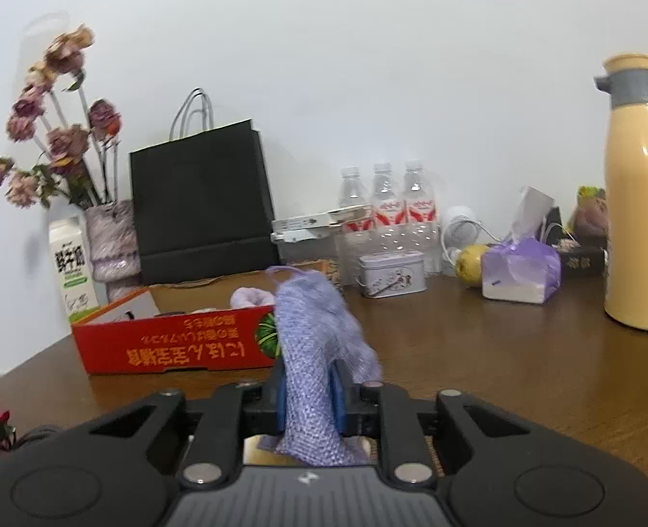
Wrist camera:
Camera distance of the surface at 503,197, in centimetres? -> 68.1 centimetres
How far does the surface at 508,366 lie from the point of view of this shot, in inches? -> 11.4 inches
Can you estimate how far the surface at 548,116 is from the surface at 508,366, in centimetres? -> 65.5 centimetres
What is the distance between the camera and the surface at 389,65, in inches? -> 25.2 inches
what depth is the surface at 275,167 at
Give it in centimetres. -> 68.0 centimetres
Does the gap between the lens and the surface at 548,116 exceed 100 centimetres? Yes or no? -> No
